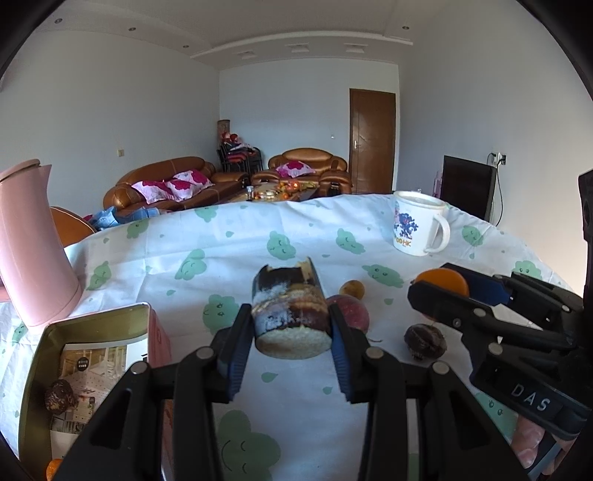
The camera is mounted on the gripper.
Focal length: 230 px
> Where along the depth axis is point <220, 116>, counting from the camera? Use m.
It's about 3.910 m away.
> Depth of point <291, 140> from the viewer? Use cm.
Somewhere near 390.3 cm.
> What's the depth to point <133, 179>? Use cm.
Approximately 204.9 cm.
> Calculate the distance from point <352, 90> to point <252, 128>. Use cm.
207.8 cm or so.
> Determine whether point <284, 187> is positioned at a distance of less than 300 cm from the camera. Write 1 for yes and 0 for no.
1
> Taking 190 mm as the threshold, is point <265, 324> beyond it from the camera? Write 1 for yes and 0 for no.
0
